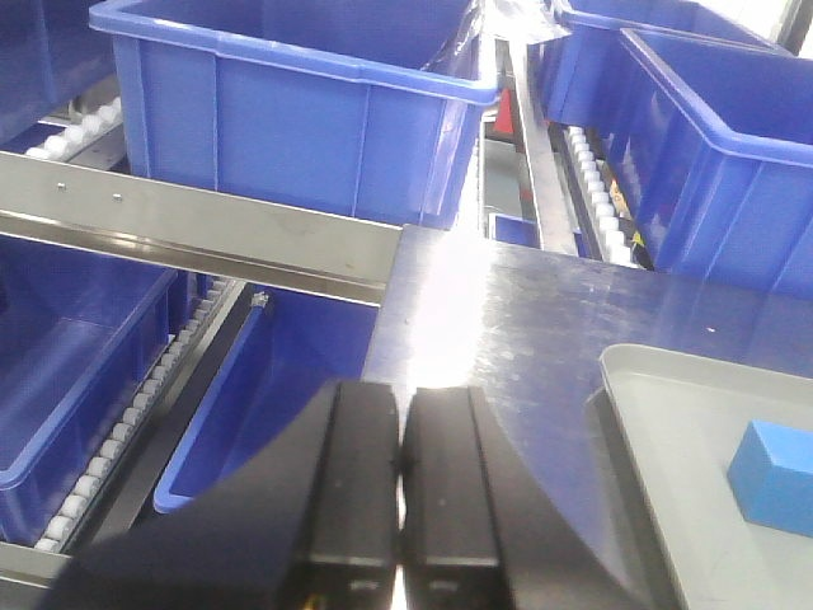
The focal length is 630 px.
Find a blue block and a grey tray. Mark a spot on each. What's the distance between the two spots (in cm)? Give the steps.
Blue block: pixel (771, 467), depth ≈ 28.3 cm
Grey tray: pixel (684, 407), depth ≈ 37.8 cm
Difference in the image plane ≈ 0.8 cm
Depth difference = 37.8 - 28.3 = 9.5 cm
Distance = √(difference in the image plane² + depth difference²) = √(0.8² + 9.5²) = 9.5 cm
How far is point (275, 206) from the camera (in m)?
0.604
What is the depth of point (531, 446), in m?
0.333
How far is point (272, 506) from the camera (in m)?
0.075
